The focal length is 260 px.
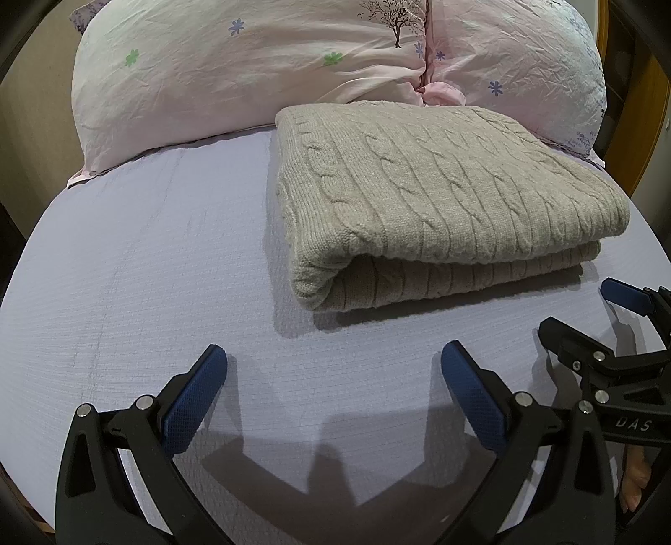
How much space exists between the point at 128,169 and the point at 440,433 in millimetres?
395

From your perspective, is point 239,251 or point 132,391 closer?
point 132,391

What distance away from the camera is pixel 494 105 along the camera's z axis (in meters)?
0.280

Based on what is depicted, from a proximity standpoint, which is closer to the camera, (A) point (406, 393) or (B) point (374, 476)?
(B) point (374, 476)

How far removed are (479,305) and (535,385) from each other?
0.059m

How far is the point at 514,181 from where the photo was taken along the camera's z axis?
11.0 centimetres

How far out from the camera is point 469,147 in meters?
0.129

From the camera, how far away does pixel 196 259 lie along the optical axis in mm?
150

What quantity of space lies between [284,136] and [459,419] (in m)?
0.187

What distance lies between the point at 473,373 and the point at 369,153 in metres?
0.108

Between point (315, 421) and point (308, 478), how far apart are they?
0.086 feet

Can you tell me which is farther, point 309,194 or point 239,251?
point 239,251

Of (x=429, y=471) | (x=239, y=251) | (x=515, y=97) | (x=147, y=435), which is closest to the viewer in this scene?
(x=147, y=435)

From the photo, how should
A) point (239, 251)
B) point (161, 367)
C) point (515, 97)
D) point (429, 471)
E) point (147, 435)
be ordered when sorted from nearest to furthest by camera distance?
point (147, 435), point (429, 471), point (161, 367), point (239, 251), point (515, 97)

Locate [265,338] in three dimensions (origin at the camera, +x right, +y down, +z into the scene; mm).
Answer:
(-32, 30, 121)

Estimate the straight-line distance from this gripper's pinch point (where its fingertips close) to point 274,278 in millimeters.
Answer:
48

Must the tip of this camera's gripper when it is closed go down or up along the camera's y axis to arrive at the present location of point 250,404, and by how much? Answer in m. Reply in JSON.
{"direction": "down", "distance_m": 0.022}

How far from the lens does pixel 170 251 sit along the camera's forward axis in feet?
0.507

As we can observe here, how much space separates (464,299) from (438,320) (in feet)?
0.076

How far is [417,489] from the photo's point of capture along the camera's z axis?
7.7 centimetres

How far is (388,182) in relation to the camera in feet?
0.342

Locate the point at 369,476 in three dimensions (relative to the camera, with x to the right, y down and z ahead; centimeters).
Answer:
(1.5, 8.2, 8.3)

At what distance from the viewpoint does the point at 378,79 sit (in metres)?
0.244

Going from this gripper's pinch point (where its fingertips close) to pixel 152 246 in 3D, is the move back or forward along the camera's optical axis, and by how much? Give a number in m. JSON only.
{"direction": "forward", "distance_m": 0.028}

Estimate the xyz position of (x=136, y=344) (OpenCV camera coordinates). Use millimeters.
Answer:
(-113, 39, 115)

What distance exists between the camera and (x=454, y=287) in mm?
120

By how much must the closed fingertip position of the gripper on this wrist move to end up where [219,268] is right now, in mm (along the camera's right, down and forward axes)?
(-67, -40, 15)
